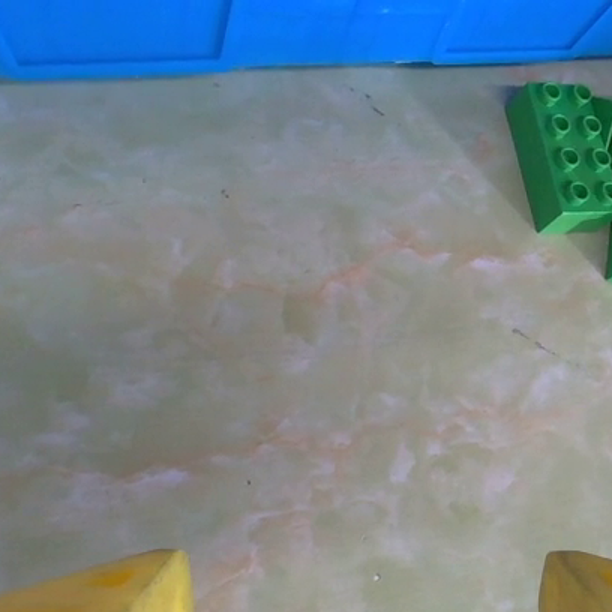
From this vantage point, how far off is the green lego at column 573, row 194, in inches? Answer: 9.5
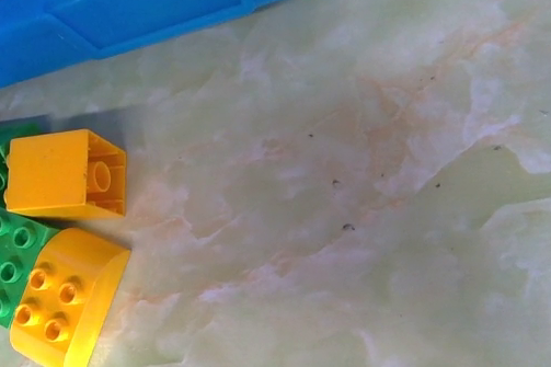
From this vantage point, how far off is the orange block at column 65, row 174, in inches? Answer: 6.8
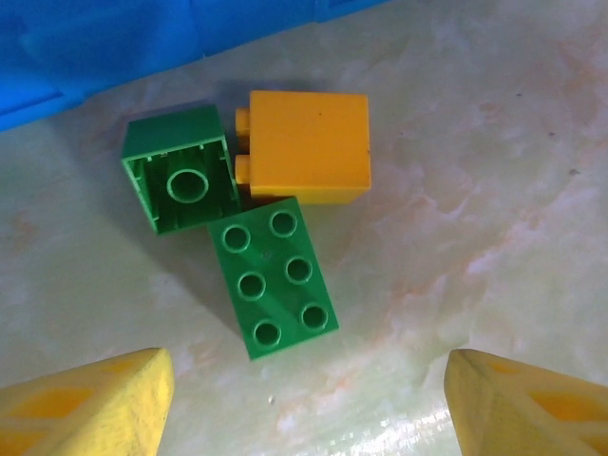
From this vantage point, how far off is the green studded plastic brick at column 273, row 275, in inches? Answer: 4.9
